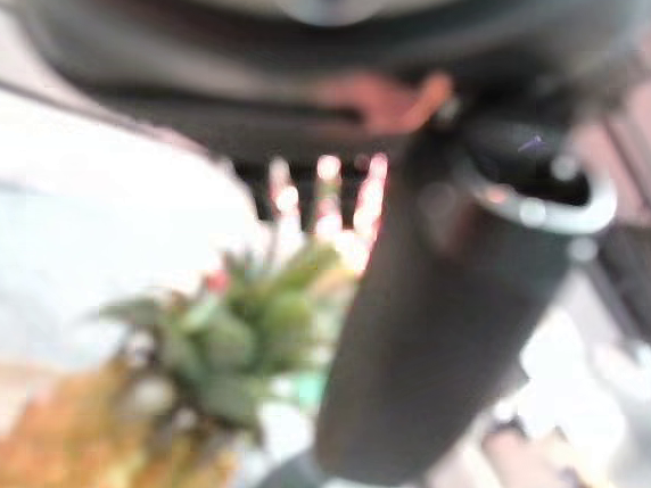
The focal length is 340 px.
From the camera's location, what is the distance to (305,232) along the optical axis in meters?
0.16

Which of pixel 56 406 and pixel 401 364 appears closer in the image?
pixel 401 364

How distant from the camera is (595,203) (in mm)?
54

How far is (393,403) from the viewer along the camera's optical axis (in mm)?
77

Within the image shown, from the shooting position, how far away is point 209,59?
4.7 centimetres

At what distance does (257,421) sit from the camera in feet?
0.50

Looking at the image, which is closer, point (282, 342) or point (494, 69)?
point (494, 69)

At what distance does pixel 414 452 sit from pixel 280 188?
100mm

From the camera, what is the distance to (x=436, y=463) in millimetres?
88

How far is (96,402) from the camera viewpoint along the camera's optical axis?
13.9cm

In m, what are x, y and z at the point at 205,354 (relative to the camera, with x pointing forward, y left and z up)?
(0.156, 0.055, -0.051)

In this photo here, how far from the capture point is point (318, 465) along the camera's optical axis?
10.5cm

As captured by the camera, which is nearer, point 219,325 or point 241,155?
point 241,155

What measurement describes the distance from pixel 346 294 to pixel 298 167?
83mm

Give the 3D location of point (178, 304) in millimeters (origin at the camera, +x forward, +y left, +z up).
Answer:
(174, 74, -31)

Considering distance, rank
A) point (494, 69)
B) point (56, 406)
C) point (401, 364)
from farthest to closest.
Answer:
point (56, 406)
point (401, 364)
point (494, 69)

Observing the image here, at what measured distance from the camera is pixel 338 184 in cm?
12.2

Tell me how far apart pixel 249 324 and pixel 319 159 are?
0.11 metres

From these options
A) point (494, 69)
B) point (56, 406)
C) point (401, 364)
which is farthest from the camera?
point (56, 406)

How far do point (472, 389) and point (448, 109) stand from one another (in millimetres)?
55

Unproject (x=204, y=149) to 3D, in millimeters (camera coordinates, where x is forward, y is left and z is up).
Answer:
(76, 26, 20)

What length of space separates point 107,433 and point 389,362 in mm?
127
